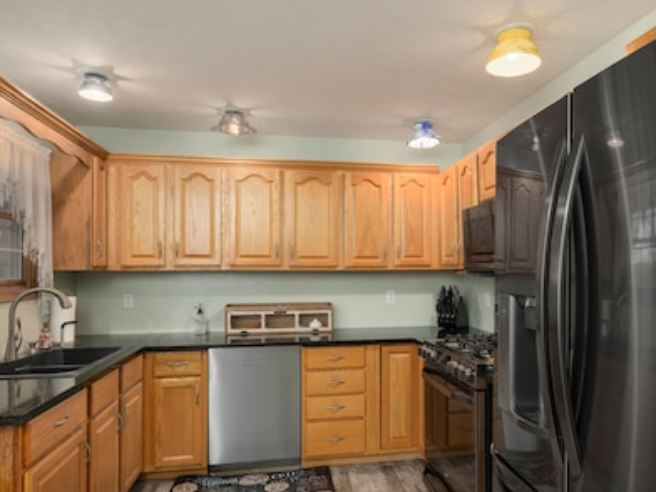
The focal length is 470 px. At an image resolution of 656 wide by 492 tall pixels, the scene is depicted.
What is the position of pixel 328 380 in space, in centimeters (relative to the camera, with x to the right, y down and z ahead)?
(2, 97, 332)

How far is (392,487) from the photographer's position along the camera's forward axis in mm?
2991

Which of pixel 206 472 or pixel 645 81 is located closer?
pixel 645 81

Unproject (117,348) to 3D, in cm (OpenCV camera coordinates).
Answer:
(-132, 66, 307)

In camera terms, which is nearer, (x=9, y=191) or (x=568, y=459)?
(x=568, y=459)

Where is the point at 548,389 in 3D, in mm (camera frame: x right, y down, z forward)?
(559, 363, 1130)

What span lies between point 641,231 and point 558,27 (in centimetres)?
166

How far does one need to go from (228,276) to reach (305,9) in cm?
231

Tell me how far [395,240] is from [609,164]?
2.81 metres

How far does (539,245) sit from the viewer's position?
3.94ft

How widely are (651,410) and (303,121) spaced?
10.2ft

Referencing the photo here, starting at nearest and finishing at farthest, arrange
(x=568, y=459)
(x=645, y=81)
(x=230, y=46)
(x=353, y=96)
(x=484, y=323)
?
(x=645, y=81)
(x=568, y=459)
(x=230, y=46)
(x=353, y=96)
(x=484, y=323)

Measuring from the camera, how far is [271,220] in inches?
145

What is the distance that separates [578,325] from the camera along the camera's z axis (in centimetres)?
103

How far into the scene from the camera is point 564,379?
3.46ft

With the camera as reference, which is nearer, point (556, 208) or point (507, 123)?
point (556, 208)

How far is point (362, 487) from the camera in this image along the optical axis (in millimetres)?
2996

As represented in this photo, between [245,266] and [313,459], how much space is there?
150cm

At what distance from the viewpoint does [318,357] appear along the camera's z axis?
3331 millimetres

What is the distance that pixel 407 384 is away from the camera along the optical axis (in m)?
3.38

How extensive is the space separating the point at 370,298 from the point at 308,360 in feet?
3.07

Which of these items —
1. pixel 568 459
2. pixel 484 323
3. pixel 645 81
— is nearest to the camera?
pixel 645 81

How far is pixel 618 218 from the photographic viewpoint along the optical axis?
0.95 m
